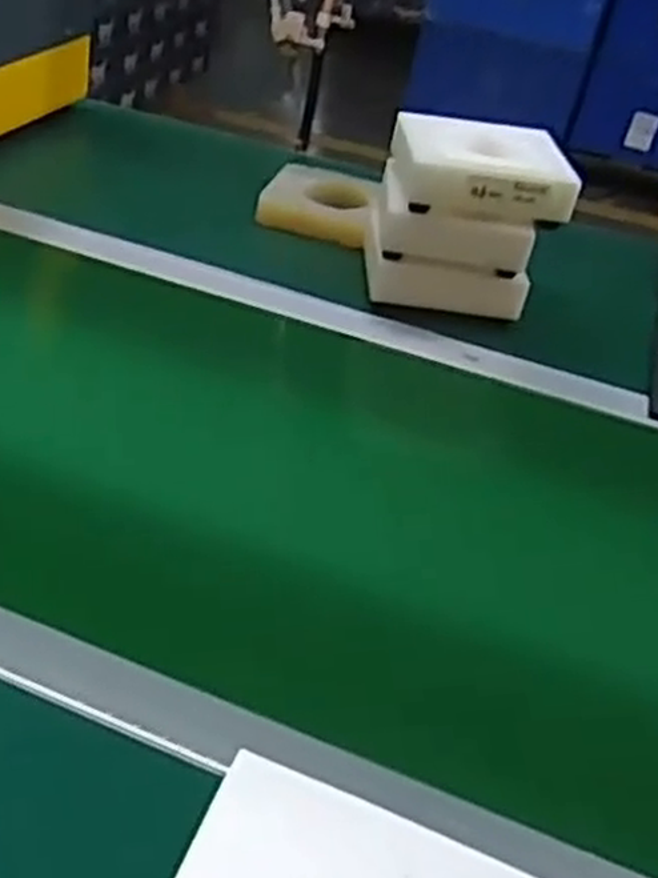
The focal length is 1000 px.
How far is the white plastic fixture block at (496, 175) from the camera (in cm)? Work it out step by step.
Edge pixels: (387, 159), (581, 184)
Actual size ≈ 16.8 cm
Size in pixels = √((581 − 387)² + (184 − 159)²) = 196 px
Depth = focal length × actual size / size in pixels = 1000 × 16.8 / 196 = 85.7 cm
